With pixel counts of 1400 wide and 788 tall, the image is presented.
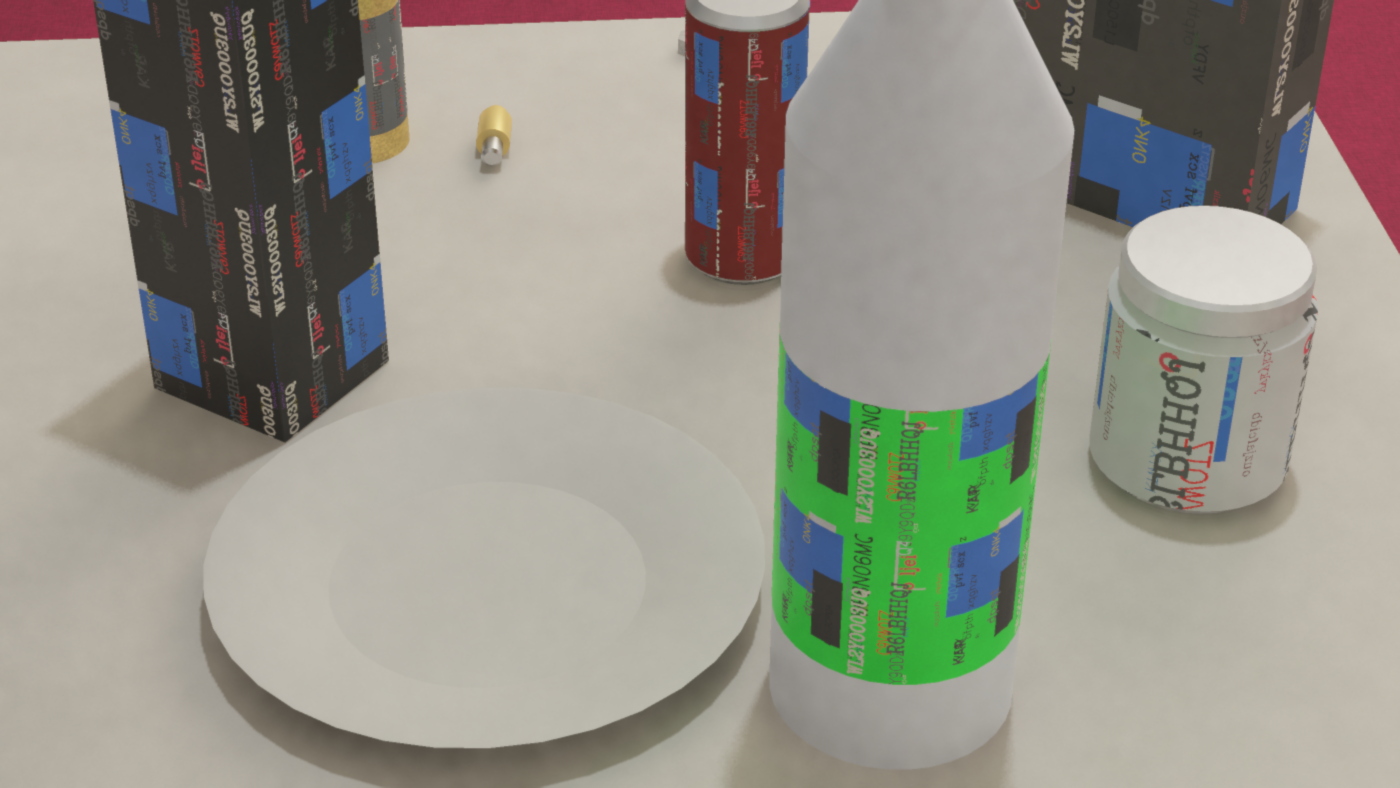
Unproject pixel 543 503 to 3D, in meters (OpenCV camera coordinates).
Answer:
(-0.062, 0.043, 0.957)

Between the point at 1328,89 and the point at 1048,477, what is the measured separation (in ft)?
5.66

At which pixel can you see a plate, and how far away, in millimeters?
(484, 567), 925 millimeters

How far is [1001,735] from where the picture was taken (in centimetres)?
85.8

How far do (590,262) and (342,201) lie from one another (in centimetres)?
16.2

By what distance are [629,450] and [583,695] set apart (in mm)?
141

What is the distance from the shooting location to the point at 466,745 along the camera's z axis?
82.7 cm

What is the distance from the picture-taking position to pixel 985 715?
846 millimetres

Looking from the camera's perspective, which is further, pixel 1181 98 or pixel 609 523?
pixel 1181 98

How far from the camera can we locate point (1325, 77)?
2604 millimetres

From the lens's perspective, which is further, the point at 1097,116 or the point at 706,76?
the point at 1097,116

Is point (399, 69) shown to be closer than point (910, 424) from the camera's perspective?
No

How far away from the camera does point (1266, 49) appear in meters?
1.04

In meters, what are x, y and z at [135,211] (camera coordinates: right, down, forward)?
(-0.225, -0.073, 0.968)

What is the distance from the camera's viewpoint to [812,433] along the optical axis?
778mm

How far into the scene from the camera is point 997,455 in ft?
2.54

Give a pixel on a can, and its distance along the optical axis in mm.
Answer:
(739,131), 1040 mm

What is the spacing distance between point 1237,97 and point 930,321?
384 mm

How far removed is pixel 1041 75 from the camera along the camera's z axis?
723 millimetres
